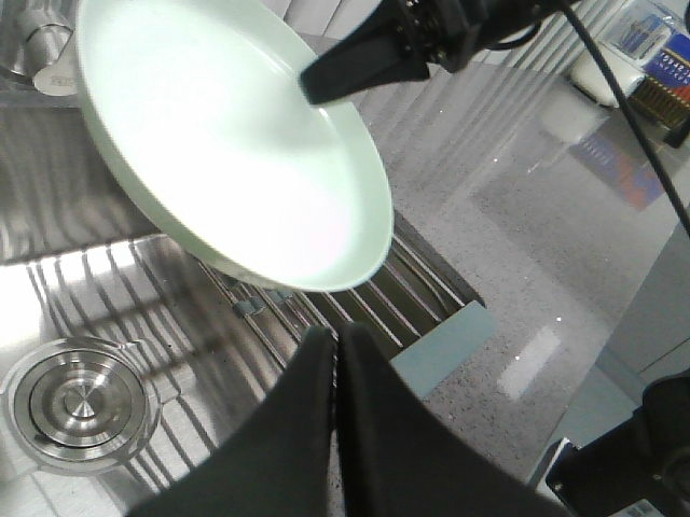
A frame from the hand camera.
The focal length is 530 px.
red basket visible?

No

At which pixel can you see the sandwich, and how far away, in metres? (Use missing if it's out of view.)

missing

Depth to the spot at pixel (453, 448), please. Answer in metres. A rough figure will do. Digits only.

0.07

